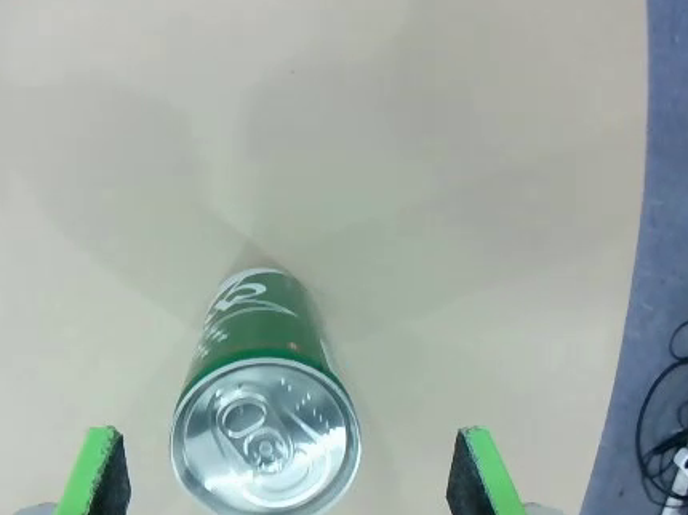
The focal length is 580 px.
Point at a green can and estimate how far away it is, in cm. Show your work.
Position in the image: (264, 439)
Endpoints: (171, 436), (333, 371)
Size in pixels = sqrt((333 - 171)^2 + (436 - 371)^2) = 175 px
True size: about 4.8 cm
Depth = focal length * true size / size in pixels = 580 * 4.8 / 175 = 15.9 cm
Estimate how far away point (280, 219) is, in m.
0.27
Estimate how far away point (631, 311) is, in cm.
127.4
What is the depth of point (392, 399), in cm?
30.2
